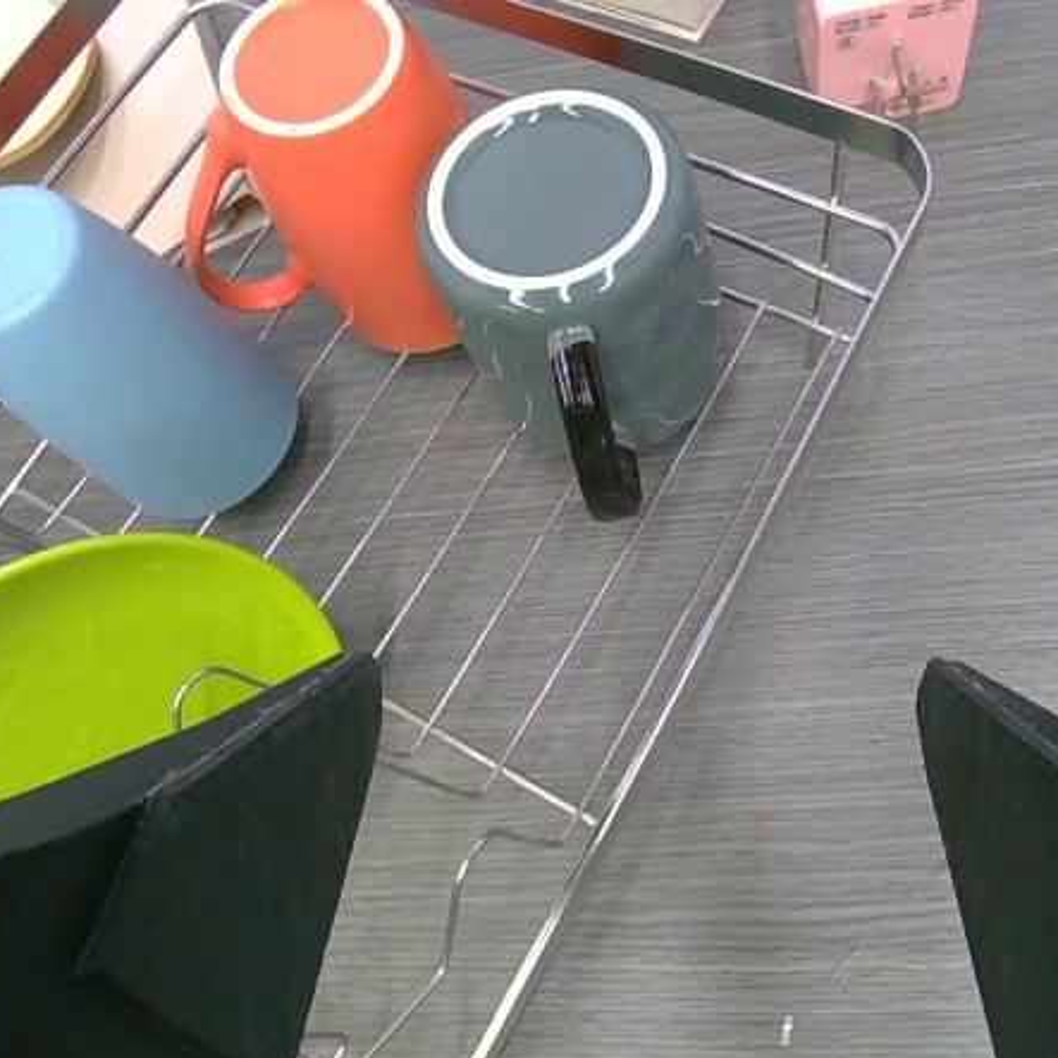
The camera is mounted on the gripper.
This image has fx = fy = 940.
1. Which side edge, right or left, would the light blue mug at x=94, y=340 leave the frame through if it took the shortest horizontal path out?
left
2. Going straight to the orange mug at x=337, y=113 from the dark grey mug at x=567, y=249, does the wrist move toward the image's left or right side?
left
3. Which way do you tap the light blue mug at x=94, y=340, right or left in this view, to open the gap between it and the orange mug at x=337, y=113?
left
